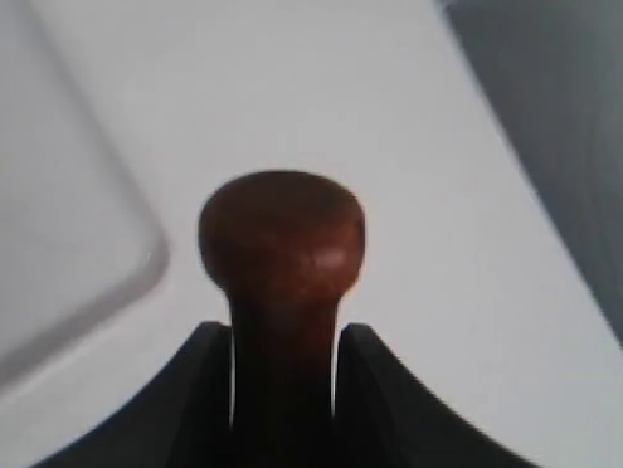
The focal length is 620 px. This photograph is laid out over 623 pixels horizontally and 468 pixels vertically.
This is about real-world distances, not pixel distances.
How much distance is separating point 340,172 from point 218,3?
13.0 cm

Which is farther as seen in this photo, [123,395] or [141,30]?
[141,30]

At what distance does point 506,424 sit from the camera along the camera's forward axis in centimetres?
41.0

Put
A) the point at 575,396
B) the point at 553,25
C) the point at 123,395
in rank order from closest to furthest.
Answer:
the point at 123,395
the point at 575,396
the point at 553,25

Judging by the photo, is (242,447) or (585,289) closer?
(242,447)

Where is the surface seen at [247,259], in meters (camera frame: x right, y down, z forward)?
(-0.010, 0.004, 0.097)

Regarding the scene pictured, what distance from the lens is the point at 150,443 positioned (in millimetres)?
73

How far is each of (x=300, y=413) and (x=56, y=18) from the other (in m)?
0.295

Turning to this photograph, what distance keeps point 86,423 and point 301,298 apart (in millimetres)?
228

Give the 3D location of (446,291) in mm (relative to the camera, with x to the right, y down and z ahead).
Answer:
(89, 38, 417)

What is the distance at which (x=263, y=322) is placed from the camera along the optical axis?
0.103 metres

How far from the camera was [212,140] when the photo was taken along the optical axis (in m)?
0.358

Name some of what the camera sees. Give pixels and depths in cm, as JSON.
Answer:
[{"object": "pestle", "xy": [281, 245], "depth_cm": 9.6}]

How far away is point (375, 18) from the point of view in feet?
1.465

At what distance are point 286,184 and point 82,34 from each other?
27.6cm

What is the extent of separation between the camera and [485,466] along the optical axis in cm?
7.1

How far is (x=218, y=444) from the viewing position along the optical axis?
0.337 feet

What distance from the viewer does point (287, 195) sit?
102mm
